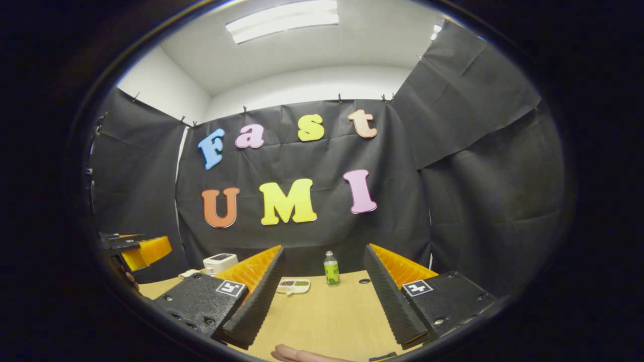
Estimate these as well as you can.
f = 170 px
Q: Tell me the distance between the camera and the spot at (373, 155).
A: 102.6cm
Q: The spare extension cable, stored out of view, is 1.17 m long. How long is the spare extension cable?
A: 1.17 m
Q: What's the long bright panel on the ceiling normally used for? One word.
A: Lighting
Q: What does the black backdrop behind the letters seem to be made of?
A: Some kind of fabric
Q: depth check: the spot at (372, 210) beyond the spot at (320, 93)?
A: no
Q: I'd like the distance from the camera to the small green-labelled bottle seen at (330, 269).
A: 60.9cm
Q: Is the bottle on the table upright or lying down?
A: Upright
